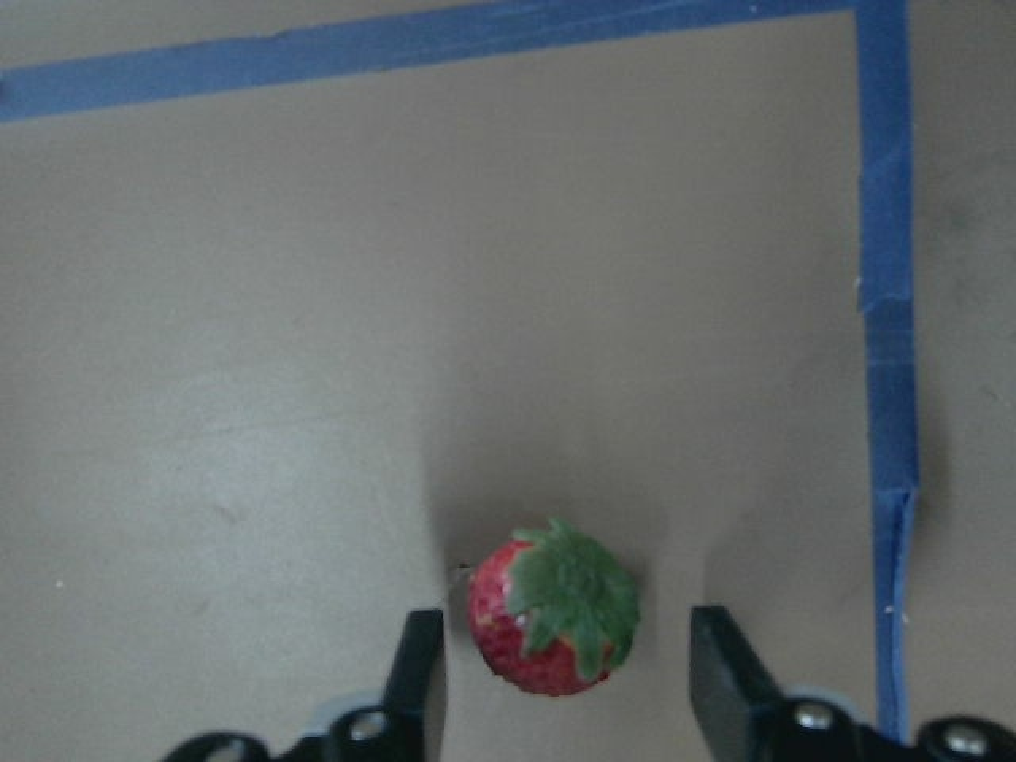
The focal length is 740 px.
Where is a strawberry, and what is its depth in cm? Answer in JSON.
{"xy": [551, 599], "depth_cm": 13.6}
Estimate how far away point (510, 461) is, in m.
0.16
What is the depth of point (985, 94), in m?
0.14
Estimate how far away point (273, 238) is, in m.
0.15
